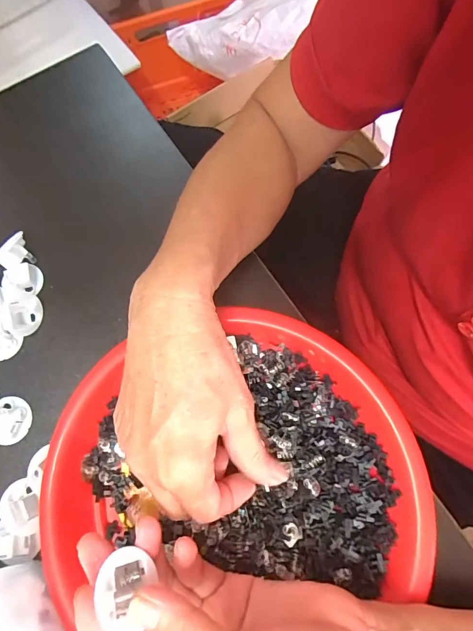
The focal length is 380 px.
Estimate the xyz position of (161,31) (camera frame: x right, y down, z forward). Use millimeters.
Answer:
(-229, -839, 1083)

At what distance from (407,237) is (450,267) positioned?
4.8 cm

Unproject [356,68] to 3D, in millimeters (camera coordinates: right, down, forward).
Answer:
(72, -152, 241)

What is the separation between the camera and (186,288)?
0.650 ft

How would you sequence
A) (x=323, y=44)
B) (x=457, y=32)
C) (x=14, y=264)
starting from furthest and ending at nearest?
1. (x=14, y=264)
2. (x=323, y=44)
3. (x=457, y=32)

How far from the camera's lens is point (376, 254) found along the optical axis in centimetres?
35.4

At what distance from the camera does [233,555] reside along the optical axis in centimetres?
23.4

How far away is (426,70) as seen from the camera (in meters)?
0.22

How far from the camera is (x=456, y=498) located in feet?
1.43

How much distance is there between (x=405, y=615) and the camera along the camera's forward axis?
0.20 metres

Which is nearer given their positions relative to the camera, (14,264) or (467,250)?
(467,250)

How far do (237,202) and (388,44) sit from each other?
119 millimetres

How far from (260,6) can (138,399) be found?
91.5cm

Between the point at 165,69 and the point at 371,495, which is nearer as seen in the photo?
the point at 371,495

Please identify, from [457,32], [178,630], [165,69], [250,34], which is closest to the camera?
[178,630]

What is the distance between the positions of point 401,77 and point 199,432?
0.23m

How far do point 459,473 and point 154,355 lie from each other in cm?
38.5

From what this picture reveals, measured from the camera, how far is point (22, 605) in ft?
0.65

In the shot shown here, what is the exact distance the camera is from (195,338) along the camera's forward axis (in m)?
0.19

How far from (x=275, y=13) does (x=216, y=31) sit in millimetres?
137

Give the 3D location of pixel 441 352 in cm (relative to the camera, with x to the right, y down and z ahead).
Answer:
(14.9, 2.7, 30.5)

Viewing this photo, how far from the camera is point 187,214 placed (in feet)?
0.78

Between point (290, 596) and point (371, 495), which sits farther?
point (371, 495)
